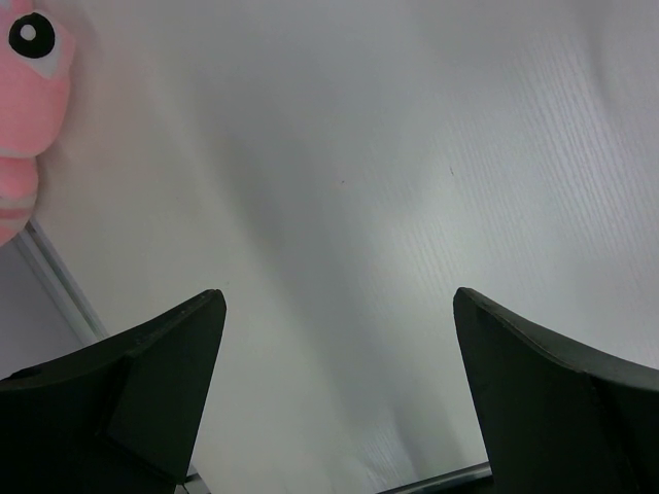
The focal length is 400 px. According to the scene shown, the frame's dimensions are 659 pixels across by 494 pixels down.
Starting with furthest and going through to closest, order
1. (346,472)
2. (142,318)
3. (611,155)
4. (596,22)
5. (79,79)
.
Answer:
(346,472) > (142,318) > (79,79) > (611,155) > (596,22)

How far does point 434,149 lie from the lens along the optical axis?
30.9 centimetres

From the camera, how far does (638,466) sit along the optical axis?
60 mm

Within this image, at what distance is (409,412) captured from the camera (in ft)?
1.23

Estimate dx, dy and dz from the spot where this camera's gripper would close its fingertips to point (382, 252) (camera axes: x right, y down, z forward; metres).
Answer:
(0.039, -0.015, 0.187)

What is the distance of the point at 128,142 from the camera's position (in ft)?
1.09

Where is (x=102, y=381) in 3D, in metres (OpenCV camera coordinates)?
(-0.043, 0.025, 0.074)

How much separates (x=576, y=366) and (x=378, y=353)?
29.4cm

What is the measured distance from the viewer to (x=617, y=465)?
63 mm

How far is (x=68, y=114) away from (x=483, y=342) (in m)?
0.36

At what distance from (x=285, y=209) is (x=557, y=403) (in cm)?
27.7

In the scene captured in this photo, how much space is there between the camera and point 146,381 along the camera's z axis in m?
0.09

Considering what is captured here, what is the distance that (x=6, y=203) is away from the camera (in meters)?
0.29

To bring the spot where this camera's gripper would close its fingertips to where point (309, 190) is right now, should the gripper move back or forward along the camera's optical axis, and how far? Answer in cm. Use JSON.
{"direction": "forward", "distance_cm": 17.8}

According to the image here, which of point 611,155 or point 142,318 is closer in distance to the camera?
point 611,155

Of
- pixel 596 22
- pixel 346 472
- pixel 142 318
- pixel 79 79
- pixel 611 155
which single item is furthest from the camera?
pixel 346 472

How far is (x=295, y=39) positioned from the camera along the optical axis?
29.8cm

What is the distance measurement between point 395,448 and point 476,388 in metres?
0.30

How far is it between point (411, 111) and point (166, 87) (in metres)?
0.19

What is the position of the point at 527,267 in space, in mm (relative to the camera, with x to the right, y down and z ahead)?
(158, 16, 328)

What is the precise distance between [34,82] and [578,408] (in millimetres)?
343

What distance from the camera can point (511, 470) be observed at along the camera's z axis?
3.92 inches

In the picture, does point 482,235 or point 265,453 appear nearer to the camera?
point 482,235

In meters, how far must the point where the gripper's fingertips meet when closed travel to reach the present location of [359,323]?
0.21

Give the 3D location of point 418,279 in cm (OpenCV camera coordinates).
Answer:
(7.1, 2.7, 33.9)

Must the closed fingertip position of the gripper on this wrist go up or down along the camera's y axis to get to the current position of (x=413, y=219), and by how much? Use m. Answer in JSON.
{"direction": "up", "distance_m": 0.042}

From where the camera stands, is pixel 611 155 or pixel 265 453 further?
pixel 265 453
